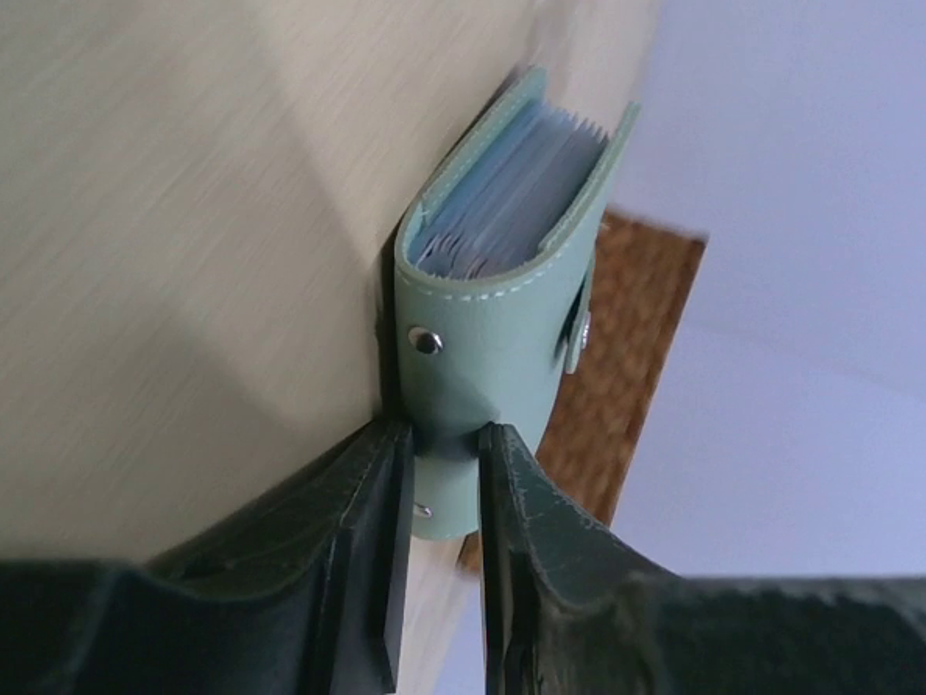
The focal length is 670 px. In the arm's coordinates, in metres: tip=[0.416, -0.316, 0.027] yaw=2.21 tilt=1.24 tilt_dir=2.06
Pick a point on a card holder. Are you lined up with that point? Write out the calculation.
Card holder: pixel (501, 223)
Going straight down, the gripper lands at: (445, 435)
Offset right in the image: about 0.030 m
Offset up in the image: about 0.037 m
Image right, in the arm's axes = (cos(yaw), sin(yaw)) = (cos(2.21), sin(2.21)) = (-0.597, 0.803)
Image up, in the arm's axes = (-sin(yaw), cos(yaw)) = (-0.803, -0.597)
Move = offset right * image right + offset up * image up = 0.030 * (-0.597, 0.803) + 0.037 * (-0.803, -0.597) = (-0.048, 0.002) m
New position = tip + move = (0.416, -0.316) + (-0.048, 0.002) = (0.368, -0.314) m
Distance to move = sqrt((-0.048)^2 + 0.002^2) = 0.048 m
Lined up (within 0.02 m)? 0.048 >= 0.02, so no
